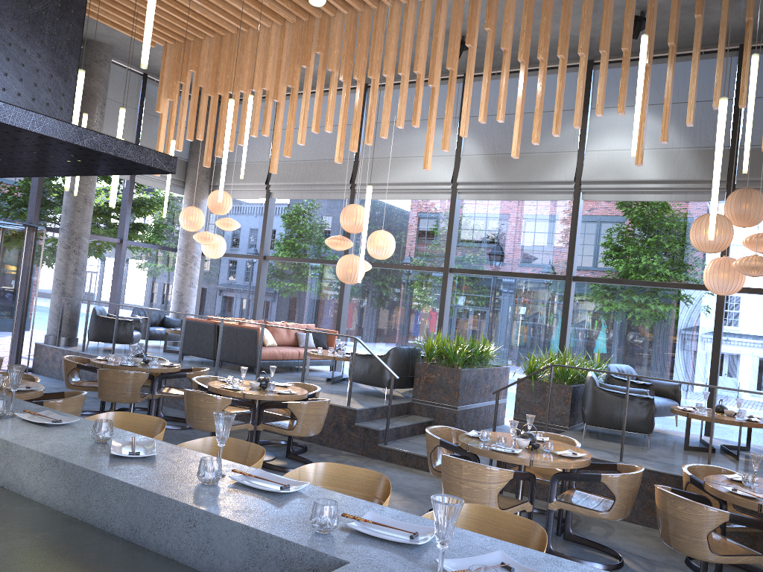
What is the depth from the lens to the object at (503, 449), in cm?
524.4
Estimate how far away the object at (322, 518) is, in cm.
194.8
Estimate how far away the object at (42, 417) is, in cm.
300.9
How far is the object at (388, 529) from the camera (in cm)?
199.8
